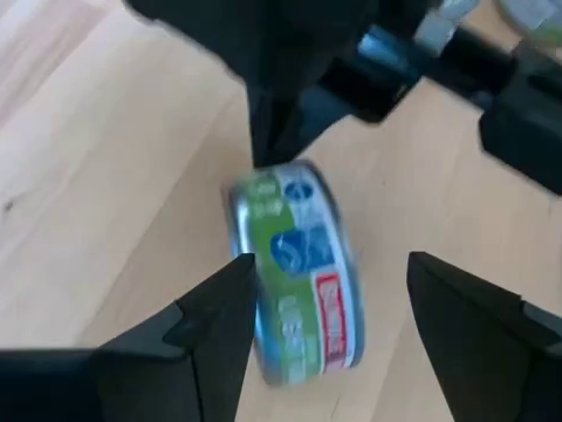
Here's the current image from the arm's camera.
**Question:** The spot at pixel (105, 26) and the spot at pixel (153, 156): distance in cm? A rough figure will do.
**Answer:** 9 centimeters

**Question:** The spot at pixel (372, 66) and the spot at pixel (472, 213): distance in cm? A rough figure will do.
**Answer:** 14 centimeters

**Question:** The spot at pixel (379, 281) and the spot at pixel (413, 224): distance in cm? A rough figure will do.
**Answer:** 4 centimeters

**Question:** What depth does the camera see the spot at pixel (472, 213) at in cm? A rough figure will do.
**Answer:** 22 centimeters

